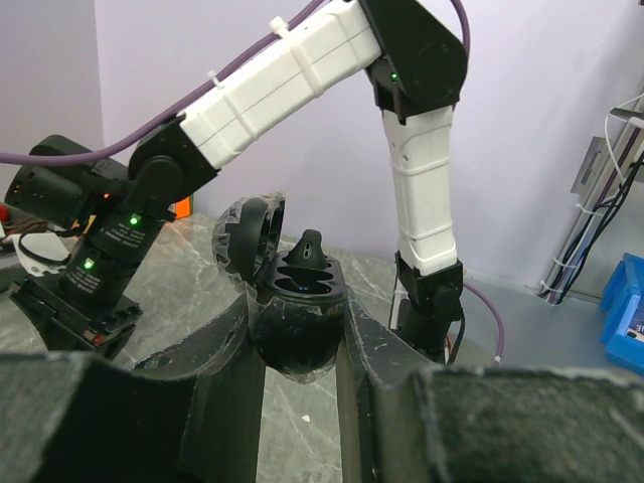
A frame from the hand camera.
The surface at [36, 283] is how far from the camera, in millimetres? 353 mm
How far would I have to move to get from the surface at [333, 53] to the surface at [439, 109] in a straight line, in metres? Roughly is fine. 0.12 m
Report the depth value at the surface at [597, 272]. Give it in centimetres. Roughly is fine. 76 cm
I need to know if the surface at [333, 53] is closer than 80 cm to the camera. Yes
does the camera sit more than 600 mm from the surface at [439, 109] No
